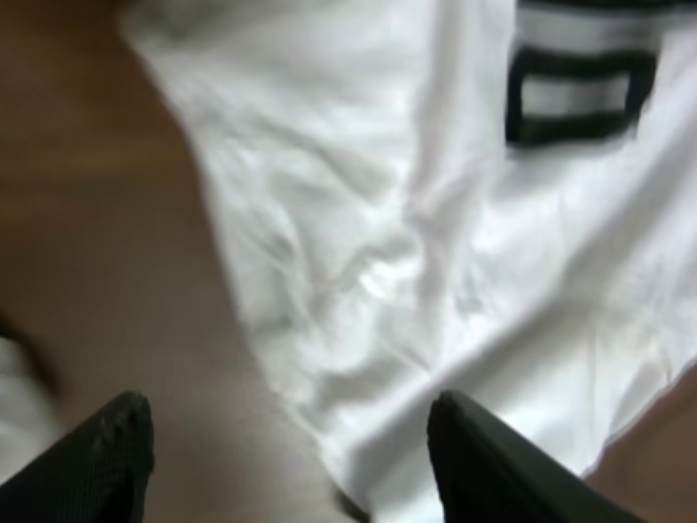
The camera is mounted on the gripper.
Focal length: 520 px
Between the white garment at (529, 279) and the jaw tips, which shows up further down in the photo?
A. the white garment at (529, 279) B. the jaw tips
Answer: B
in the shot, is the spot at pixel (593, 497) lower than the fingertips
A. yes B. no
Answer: A
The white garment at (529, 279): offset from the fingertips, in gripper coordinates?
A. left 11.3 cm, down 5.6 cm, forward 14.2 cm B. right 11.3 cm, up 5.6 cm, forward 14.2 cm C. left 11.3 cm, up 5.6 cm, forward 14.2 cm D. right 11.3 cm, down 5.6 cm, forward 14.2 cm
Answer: D
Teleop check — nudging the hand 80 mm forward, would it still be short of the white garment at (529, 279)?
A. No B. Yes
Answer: B
